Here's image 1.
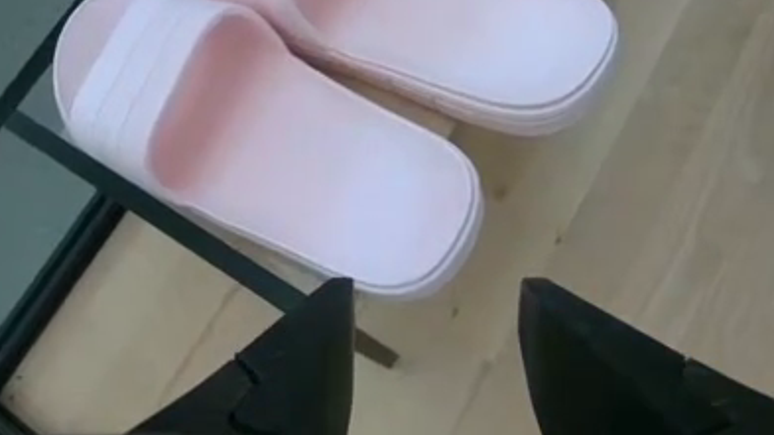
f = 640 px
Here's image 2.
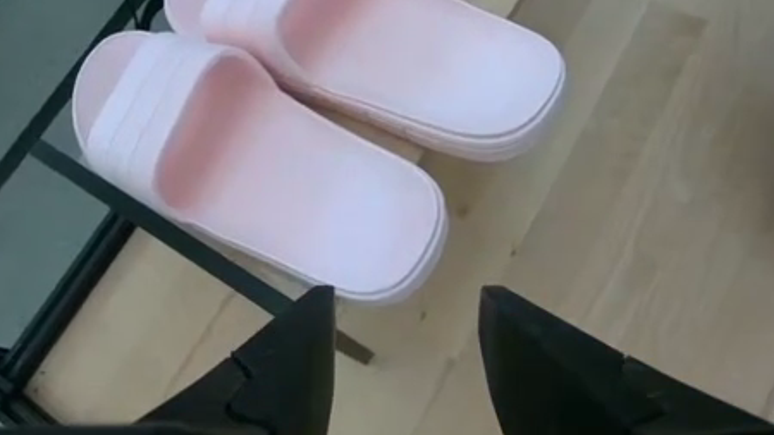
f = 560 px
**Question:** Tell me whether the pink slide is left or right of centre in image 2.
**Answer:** Left.

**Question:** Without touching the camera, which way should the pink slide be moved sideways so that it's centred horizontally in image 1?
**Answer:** Right.

